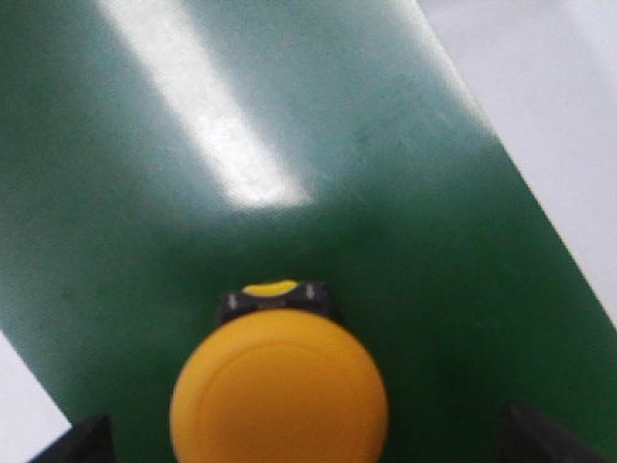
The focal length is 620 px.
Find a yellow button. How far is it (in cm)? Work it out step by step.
Location: (279, 405)
Opposite edges: (170, 417), (386, 417)
Apparent size = 386 - 170 = 216 px
Actual size: about 4.4 cm
Distance = focal length * actual size / apparent size = 620 * 4.4 / 216 = 12.6 cm
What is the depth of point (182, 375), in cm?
12.7
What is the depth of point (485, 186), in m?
0.180
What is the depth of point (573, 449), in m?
0.096
